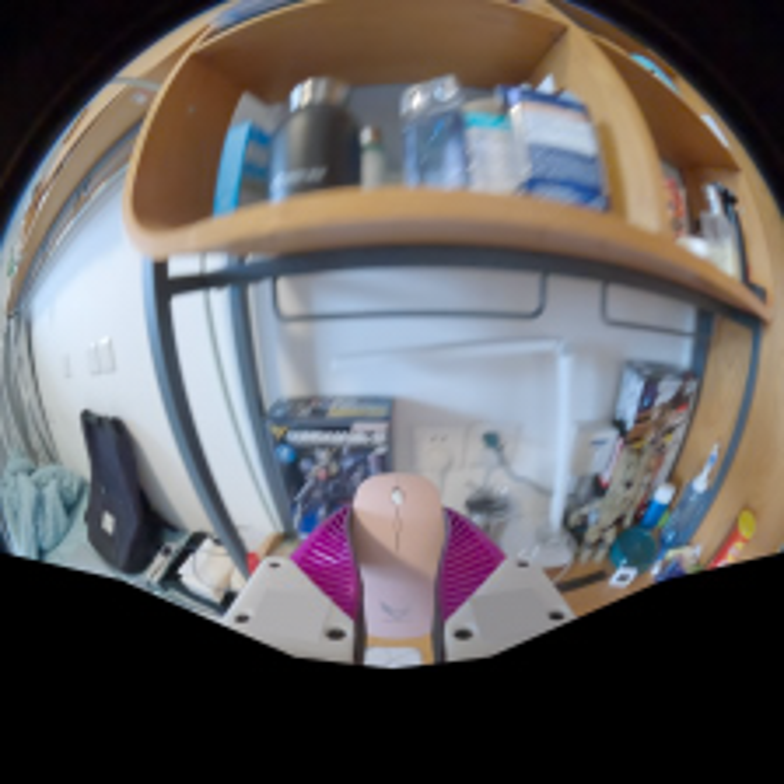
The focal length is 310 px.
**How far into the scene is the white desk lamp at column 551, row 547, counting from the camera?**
Its depth is about 48.5 cm.

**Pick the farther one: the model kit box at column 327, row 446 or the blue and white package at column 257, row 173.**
The model kit box, by depth.

